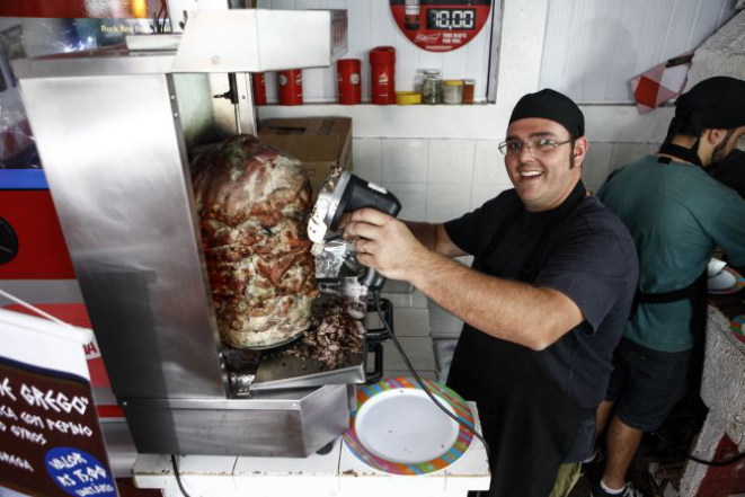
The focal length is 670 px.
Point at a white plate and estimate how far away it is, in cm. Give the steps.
Pixel: (405, 426)
Opposite edges: (356, 420), (457, 432)
Apparent span = sqrt((457 - 356)^2 + (432 - 420)^2) = 102 px
Physical span ≈ 20.8 cm
Distance = focal length * physical span / apparent span = 670 * 20.8 / 102 = 136.6 cm
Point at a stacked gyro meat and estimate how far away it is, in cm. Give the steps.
Pixel: (266, 255)
Opposite edges: (223, 142), (322, 367)
Apparent span = sqrt((322 - 223)^2 + (367 - 142)^2) = 246 px
Physical span ≈ 47.1 cm
Distance = focal length * physical span / apparent span = 670 * 47.1 / 246 = 128.3 cm
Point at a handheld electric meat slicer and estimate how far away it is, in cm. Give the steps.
Pixel: (335, 209)
Opposite edges: (343, 169), (362, 308)
Apparent span = sqrt((362 - 343)^2 + (308 - 169)^2) = 140 px
Physical span ≈ 26.8 cm
Distance = focal length * physical span / apparent span = 670 * 26.8 / 140 = 128.3 cm
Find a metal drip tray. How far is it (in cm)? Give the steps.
Pixel: (306, 372)
Opposite edges: (256, 374), (364, 371)
Apparent span = sqrt((364 - 256)^2 + (374 - 371)^2) = 108 px
Physical span ≈ 20.5 cm
Distance = focal length * physical span / apparent span = 670 * 20.5 / 108 = 127.2 cm
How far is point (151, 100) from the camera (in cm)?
98.5
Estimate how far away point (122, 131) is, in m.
1.00
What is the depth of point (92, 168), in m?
1.03
